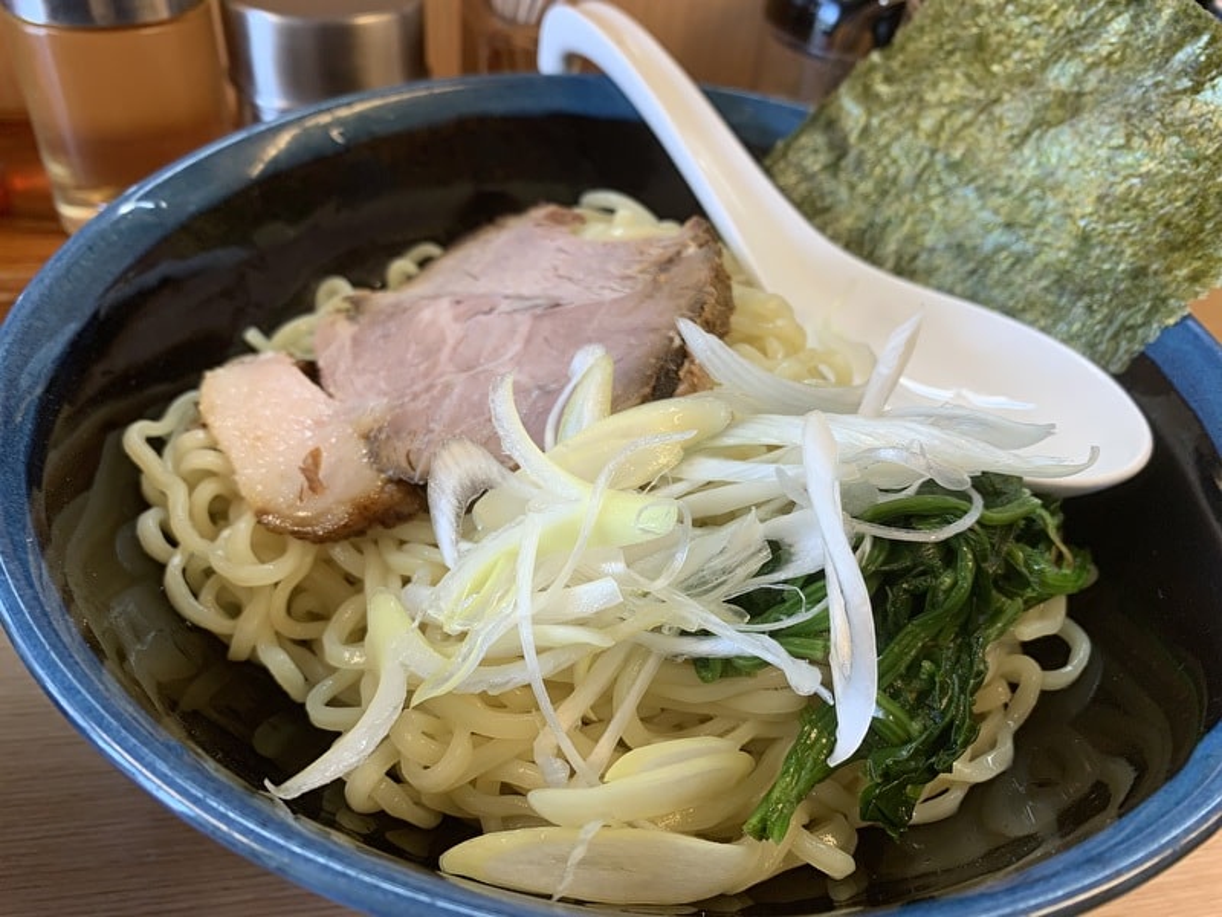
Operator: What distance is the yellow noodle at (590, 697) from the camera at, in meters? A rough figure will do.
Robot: 0.22 m
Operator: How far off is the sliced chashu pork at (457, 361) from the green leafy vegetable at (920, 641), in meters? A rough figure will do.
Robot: 0.09 m
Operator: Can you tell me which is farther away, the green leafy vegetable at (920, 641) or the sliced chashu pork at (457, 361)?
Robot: the sliced chashu pork
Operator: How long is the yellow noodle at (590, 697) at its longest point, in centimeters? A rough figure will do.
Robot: 16 cm
